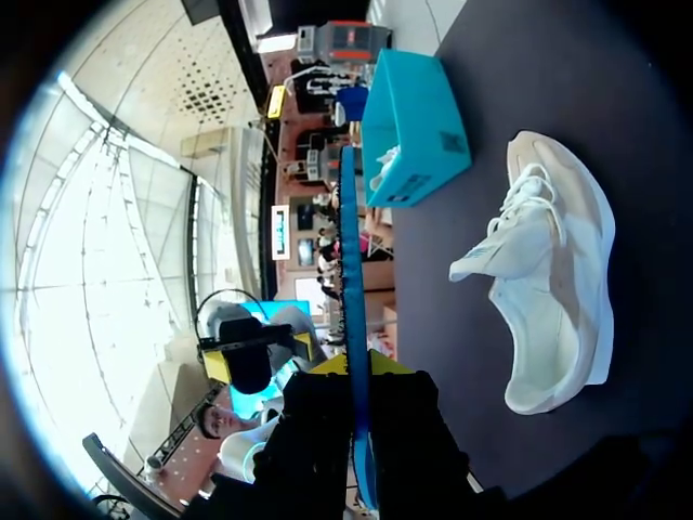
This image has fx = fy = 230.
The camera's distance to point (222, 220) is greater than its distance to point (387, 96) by 503.6 centimetres.
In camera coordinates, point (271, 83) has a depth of 448.4 centimetres.
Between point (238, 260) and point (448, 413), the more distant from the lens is point (238, 260).
